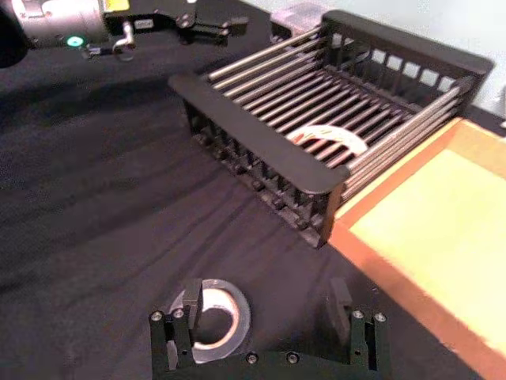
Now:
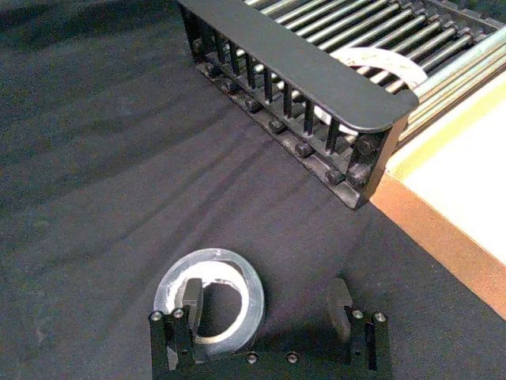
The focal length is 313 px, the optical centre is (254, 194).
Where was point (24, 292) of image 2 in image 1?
[57, 320]
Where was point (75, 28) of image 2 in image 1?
[91, 104]
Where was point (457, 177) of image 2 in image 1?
[392, 223]
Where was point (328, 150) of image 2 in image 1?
[296, 204]
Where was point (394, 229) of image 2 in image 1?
[347, 262]
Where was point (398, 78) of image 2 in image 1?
[346, 149]
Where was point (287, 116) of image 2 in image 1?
[265, 178]
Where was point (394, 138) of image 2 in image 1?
[335, 198]
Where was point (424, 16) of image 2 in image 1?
[367, 100]
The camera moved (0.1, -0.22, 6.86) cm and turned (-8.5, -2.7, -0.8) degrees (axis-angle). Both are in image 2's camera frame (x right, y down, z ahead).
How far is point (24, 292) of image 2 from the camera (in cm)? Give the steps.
Same point in image 1: (57, 320)
Lens distortion: small
Without the rotation = (57, 320) rotated by (8.5, 2.7, 0.8) degrees = (84, 264)
Parallax in x = 84 - 24 = 60 px
Pixels from centre = 84 - 254 = -170 px
Depth = (focal length * move right - pixels from centre * move ahead) / parallax = (313 * 0.1 - (-170) * 6.86) / 60 = (31.3 - (-1166.2)) / 60 = 1197.5 / 60 = 20.0 cm
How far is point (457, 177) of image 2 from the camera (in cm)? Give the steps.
Same point in image 1: (392, 223)
Lens distortion: small
Without the rotation = (392, 223) rotated by (8.5, 2.7, 0.8) degrees = (409, 179)
Parallax in x = 409 - 457 = -48 px
Pixels from centre = 409 - 254 = 155 px
Depth = (focal length * move right - pixels from centre * move ahead) / parallax = (313 * 0.1 - 155 * 6.86) / (-48) = (31.3 - 1063.3) / (-48) = -1032 / (-48) = 21.5 cm
